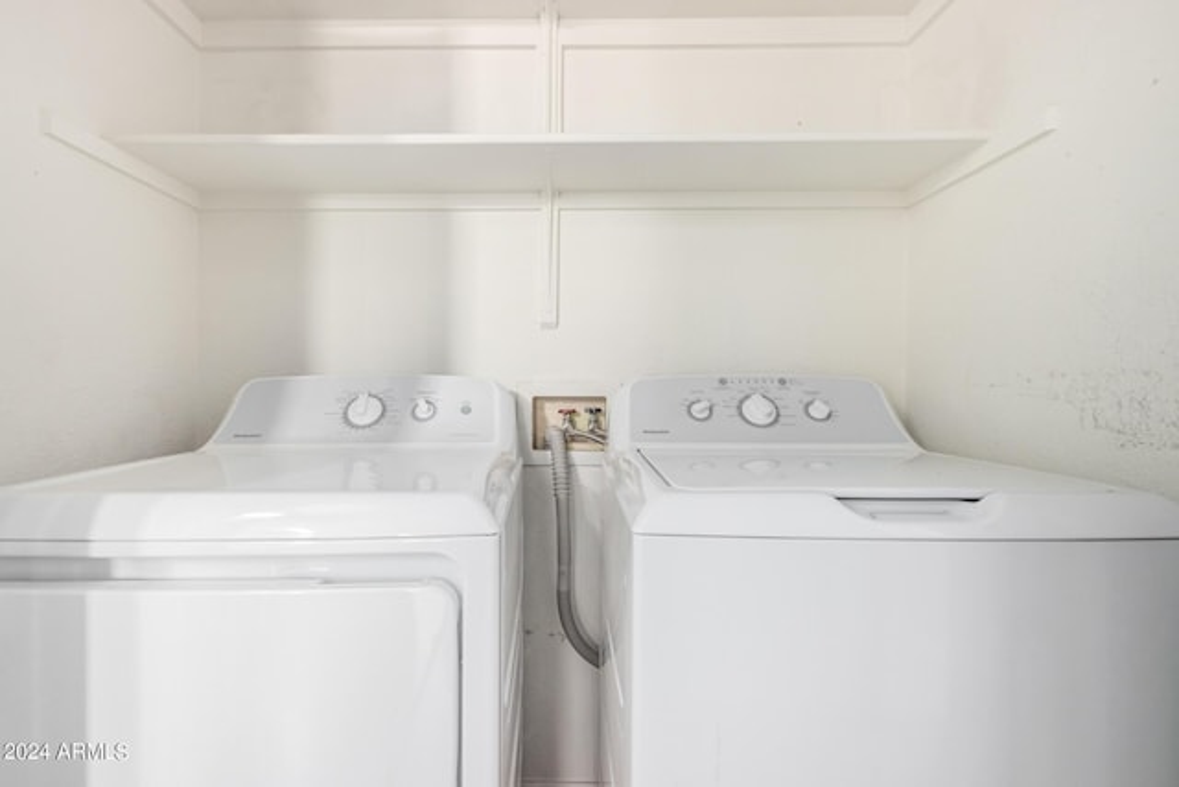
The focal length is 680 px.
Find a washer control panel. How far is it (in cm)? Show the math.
Position in the image: (759, 411)
Endpoints: (616, 415), (892, 411)
Span in pixels = sqrt((892 - 616)^2 + (415 - 411)^2) = 276 px
Physical span: about 55.7 cm
Depth = focal length * physical span / span in pixels = 680 * 55.7 / 276 = 137.2 cm
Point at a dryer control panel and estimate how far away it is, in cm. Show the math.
Position in the image: (367, 411)
Endpoints: (227, 415), (511, 408)
Span in pixels = sqrt((511 - 227)^2 + (415 - 408)^2) = 284 px
Physical span: about 57.9 cm
Depth = focal length * physical span / span in pixels = 680 * 57.9 / 284 = 138.6 cm
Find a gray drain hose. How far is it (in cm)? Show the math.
Position in the image: (568, 552)
Endpoints: (553, 426), (590, 664)
Span in pixels = sqrt((590 - 553)^2 + (664 - 426)^2) = 241 px
Physical span: about 52.0 cm
Depth = focal length * physical span / span in pixels = 680 * 52.0 / 241 = 146.7 cm
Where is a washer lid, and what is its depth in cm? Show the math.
Position in the image: (848, 474)
Endpoints: (638, 452), (1106, 489)
Span in pixels = sqrt((1106 - 638)^2 + (489 - 452)^2) = 469 px
Physical span: about 69.5 cm
Depth = focal length * physical span / span in pixels = 680 * 69.5 / 469 = 100.8 cm
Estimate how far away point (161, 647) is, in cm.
80.4
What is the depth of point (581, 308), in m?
1.565
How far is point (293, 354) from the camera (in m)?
1.569
